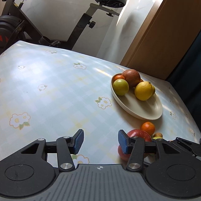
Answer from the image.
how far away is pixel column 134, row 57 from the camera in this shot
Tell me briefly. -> Looks like 52.3 cm.
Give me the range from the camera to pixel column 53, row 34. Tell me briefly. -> 86.1 cm from the camera.
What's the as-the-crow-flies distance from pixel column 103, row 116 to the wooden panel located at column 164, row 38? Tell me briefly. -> About 49.3 cm.
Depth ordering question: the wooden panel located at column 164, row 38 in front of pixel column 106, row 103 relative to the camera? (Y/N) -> N
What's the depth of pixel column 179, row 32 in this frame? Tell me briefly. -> About 40.8 cm from the camera.
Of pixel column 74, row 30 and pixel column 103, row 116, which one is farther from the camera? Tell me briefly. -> Pixel column 74, row 30 is farther.
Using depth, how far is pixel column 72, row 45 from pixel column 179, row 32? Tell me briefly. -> About 67.9 cm, straight-line.
